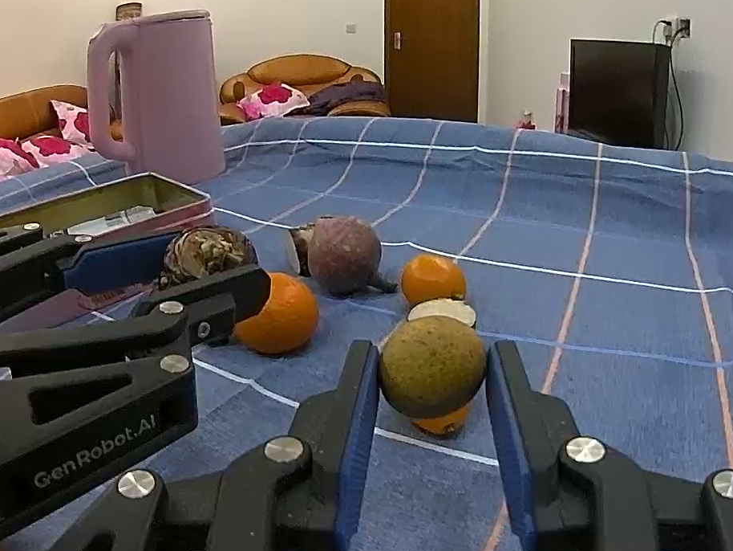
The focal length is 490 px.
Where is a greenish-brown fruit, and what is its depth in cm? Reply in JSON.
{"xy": [433, 357], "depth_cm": 10.7}
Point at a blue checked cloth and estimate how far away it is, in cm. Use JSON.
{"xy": [647, 285], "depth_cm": 31.7}
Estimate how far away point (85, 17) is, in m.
3.196
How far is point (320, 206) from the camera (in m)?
0.470
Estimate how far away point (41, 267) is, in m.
0.130
